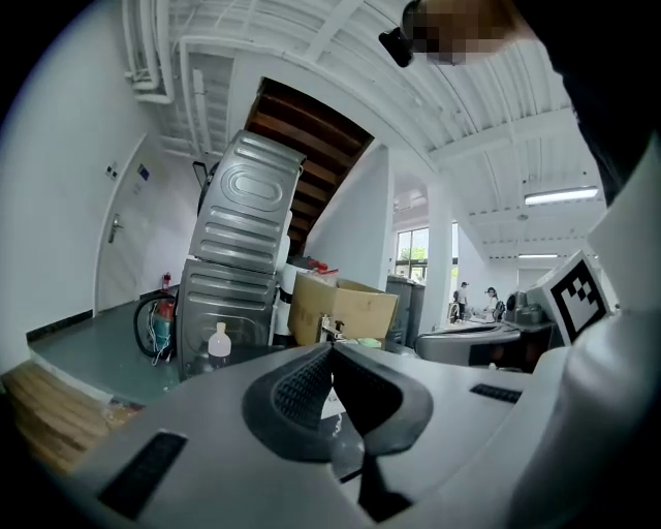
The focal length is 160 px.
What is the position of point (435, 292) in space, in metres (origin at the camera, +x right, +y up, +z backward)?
(1.170, -0.310, -1.561)

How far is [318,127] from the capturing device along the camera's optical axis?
131.9 centimetres

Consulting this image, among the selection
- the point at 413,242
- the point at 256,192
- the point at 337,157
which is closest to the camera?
the point at 256,192

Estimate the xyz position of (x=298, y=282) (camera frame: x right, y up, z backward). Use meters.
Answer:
(-0.233, -0.123, -1.098)

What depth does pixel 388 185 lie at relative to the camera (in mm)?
1348

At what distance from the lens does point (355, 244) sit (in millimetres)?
1601

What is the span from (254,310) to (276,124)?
5.733ft

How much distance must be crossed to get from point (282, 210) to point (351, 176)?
144.6 cm

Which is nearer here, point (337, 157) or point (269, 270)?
point (269, 270)

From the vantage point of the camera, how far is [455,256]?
4864 millimetres

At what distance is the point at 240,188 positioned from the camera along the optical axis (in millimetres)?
744

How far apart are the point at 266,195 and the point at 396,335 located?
1713mm

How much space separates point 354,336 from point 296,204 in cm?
186.7

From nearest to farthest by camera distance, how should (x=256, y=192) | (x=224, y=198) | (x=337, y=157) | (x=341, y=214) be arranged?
1. (x=224, y=198)
2. (x=256, y=192)
3. (x=337, y=157)
4. (x=341, y=214)

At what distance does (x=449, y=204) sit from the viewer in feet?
5.55

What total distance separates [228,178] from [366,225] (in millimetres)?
1223

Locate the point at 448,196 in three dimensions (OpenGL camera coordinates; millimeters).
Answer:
(1561, 917, -1697)

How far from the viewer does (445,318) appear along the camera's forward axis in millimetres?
1503

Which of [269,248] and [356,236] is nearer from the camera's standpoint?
[269,248]

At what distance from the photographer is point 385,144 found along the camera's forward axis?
1.36 m

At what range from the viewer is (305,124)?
129.1cm

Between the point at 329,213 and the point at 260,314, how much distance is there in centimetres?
183.8
